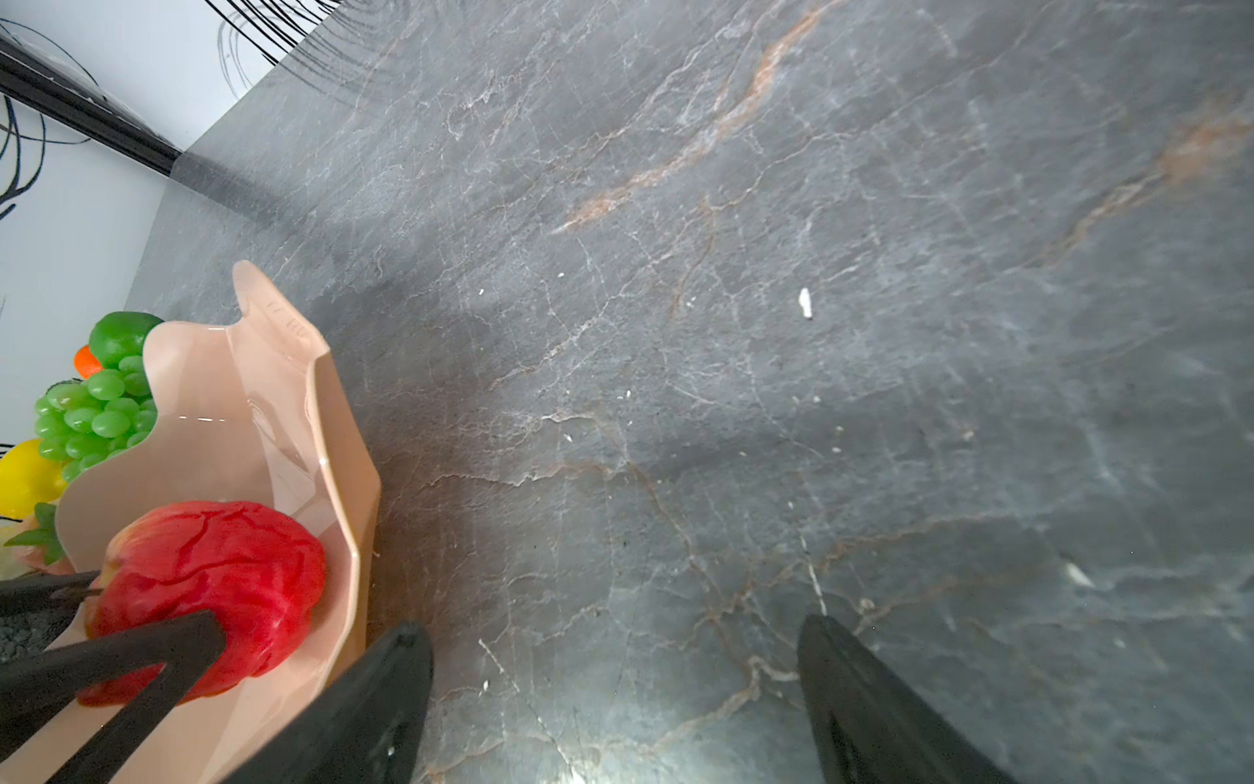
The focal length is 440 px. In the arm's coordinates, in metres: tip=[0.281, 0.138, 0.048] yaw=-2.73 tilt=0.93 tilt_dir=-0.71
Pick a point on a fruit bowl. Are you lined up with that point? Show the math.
Fruit bowl: pixel (255, 434)
Where the gripper would land, going straight down: (678, 617)
Gap right in the image ≈ -0.230 m
Gap up in the image ≈ 0.076 m
Image right, in the arm's axes = (cos(yaw), sin(yaw)) = (cos(-2.73), sin(-2.73)) = (-0.916, -0.400)
Image up, in the arm's axes = (-sin(yaw), cos(yaw)) = (0.400, -0.916)
Move = gap right * image right + gap up * image up = -0.230 * (-0.916, -0.400) + 0.076 * (0.400, -0.916) = (0.241, 0.022) m
Goal = tip + move = (0.281, 0.138) + (0.241, 0.022) = (0.522, 0.160) m
Length of the move = sqrt(0.241^2 + 0.022^2) = 0.242 m
Lined up (within 0.02 m)? 0.242 >= 0.02, so no
